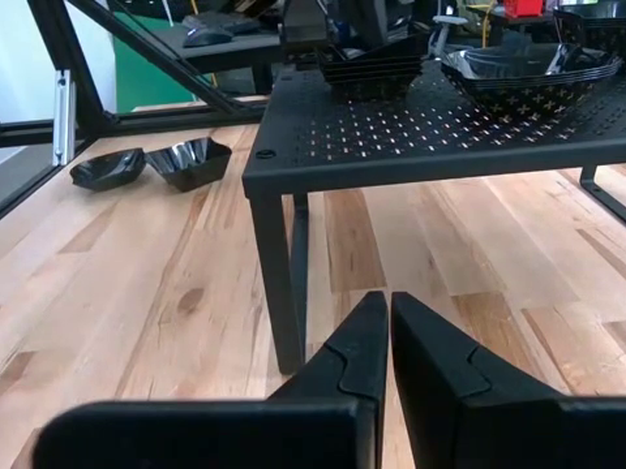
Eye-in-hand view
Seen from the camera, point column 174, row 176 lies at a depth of 50.7 centimeters.
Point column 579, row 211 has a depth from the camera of 38.7 centimeters.
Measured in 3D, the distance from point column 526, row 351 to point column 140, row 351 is 25.9 centimeters.
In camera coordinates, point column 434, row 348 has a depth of 7.2 centimeters.
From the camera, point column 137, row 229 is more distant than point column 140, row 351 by 15.2 centimeters.
